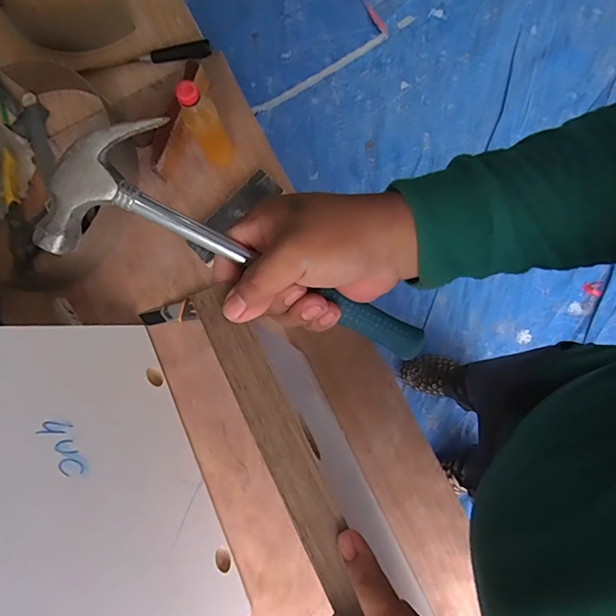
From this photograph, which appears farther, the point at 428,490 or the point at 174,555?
the point at 428,490

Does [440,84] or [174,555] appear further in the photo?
[440,84]

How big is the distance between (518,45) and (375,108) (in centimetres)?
47.2

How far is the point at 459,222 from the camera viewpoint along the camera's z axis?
267 mm

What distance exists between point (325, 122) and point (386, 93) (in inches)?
8.43

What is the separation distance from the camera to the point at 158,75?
815mm

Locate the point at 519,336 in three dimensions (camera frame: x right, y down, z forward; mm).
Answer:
(596, 79, 1274)

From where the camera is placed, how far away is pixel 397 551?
652 mm

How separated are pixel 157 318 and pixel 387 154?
93.1cm

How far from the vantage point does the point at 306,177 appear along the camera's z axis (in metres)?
1.40

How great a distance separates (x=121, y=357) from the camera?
65.0 centimetres

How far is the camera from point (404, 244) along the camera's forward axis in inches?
10.75

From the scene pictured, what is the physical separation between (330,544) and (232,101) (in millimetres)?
725

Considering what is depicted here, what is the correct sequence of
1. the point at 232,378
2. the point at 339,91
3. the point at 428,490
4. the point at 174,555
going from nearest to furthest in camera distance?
the point at 232,378 → the point at 174,555 → the point at 428,490 → the point at 339,91

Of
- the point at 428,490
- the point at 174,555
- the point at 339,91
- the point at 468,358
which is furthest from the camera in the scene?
the point at 339,91

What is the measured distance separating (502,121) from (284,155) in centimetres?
67.1

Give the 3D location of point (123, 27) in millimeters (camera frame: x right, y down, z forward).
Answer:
(-342, -522, 839)

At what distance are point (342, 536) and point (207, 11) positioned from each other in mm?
1607

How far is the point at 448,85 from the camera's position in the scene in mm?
1389

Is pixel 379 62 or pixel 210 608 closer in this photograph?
pixel 210 608

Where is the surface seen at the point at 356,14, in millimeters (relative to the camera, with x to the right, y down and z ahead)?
(157, -949, 1459)

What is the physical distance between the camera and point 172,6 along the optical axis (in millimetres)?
835

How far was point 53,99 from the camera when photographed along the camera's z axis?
0.82m
